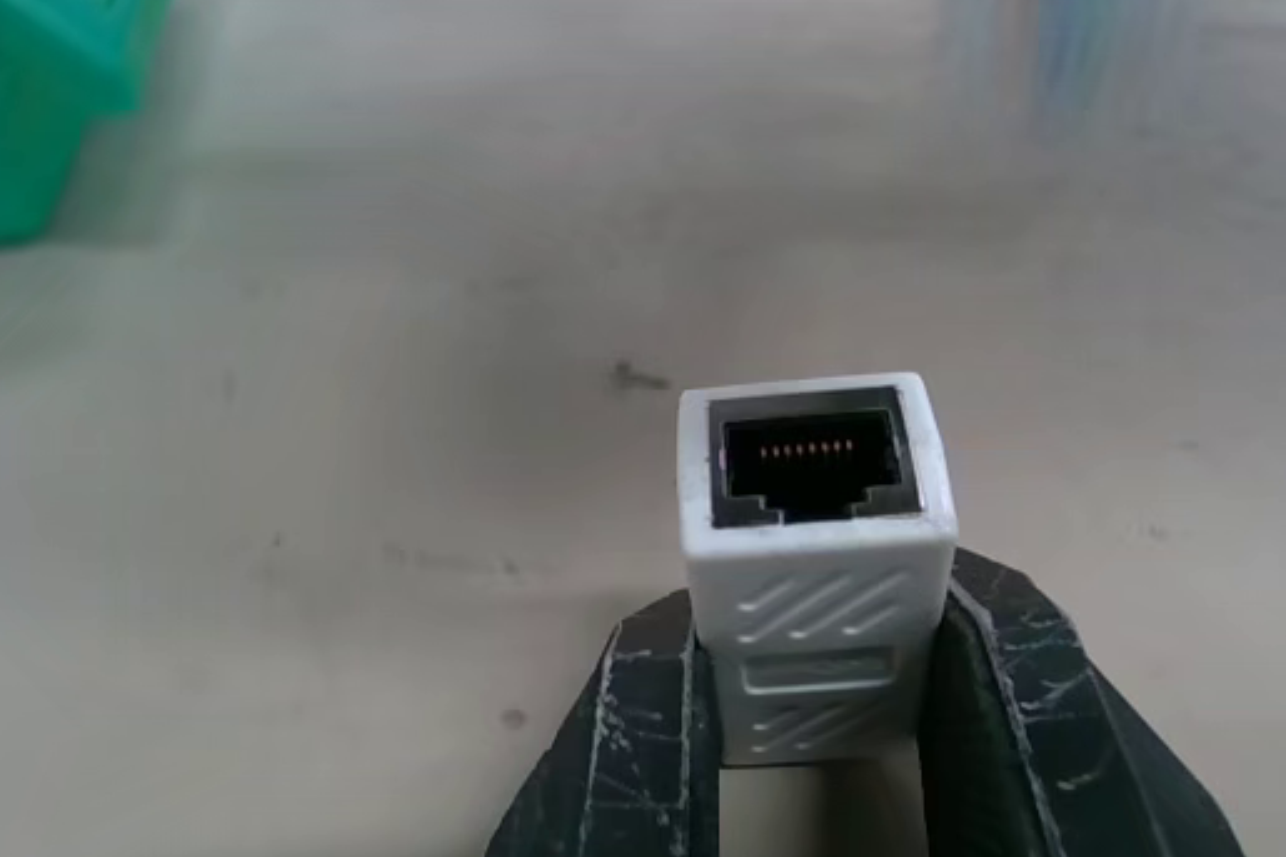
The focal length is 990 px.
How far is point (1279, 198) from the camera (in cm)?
15.3
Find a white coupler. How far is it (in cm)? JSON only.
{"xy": [812, 545], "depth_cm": 7.3}
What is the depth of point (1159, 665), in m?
0.097
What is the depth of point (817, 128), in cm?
16.7
